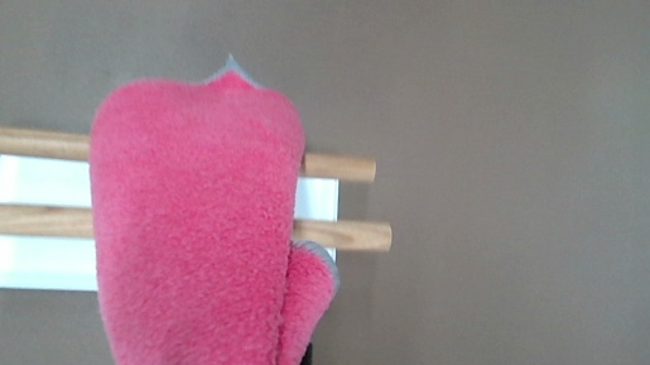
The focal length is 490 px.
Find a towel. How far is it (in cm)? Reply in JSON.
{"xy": [193, 236], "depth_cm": 14.0}
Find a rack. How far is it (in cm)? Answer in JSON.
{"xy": [345, 235], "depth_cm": 23.0}
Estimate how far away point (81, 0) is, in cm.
34.9
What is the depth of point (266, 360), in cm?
12.5
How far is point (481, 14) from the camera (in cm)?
41.6
